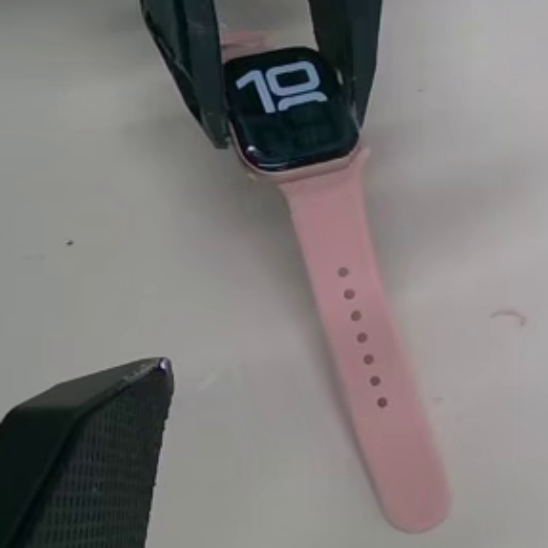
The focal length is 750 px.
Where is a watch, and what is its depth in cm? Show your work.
Location: (293, 115)
Endpoints: (256, 34), (448, 513)
Span in pixels = √((448 - 256)² + (513 - 34)²) = 516 px
Physical span ≈ 14.4 cm
Distance from the camera = focal length × physical span / span in pixels = 750 × 14.4 / 516 = 20.9 cm
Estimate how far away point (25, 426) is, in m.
0.072
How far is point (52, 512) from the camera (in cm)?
6.5
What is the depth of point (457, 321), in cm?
24.3
